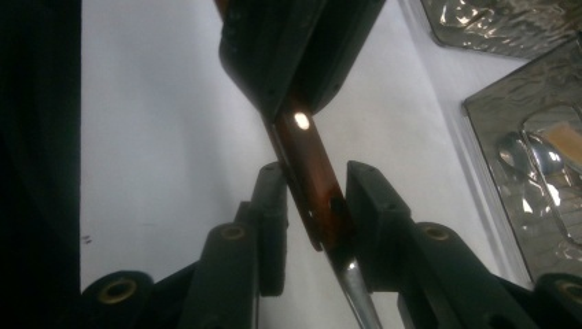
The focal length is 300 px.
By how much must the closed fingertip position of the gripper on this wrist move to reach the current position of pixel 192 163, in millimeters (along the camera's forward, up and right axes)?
(18, 7, -52)

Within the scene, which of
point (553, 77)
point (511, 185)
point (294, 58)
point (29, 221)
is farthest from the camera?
point (511, 185)

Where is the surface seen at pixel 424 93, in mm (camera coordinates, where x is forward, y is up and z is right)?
(216, 51, 97)

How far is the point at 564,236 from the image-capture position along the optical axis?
175 mm

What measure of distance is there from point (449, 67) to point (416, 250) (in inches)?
9.01

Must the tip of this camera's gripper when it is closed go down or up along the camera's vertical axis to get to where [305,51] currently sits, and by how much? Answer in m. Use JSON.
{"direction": "up", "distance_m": 0.039}

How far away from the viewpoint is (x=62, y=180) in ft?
0.358

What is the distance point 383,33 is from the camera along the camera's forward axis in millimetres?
218

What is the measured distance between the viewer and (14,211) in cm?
10.2

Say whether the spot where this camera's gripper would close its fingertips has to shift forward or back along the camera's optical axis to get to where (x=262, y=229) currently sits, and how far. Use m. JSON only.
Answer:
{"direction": "back", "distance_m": 0.045}

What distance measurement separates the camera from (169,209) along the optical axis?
12.1cm

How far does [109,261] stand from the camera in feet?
0.350

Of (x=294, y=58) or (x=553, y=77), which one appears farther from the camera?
(x=553, y=77)

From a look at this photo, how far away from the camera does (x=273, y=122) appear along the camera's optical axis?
0.287 ft

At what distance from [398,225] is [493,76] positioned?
0.887 feet

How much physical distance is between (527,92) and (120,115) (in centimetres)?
23.3

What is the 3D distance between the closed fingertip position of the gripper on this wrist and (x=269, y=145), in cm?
4.5

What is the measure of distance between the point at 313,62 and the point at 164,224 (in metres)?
0.084

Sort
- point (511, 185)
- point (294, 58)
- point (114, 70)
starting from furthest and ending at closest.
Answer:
point (511, 185), point (114, 70), point (294, 58)

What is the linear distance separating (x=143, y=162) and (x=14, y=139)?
0.142 feet

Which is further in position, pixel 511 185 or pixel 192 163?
pixel 511 185

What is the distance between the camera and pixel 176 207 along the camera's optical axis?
0.122 metres

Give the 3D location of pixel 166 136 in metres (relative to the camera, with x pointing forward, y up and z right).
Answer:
(0.130, 0.012, -0.054)

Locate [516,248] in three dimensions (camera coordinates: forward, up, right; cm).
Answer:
(20.2, -5.8, 15.5)

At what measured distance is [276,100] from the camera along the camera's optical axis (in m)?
0.082

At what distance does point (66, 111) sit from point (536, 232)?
0.263 m

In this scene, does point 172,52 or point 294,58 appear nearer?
point 294,58
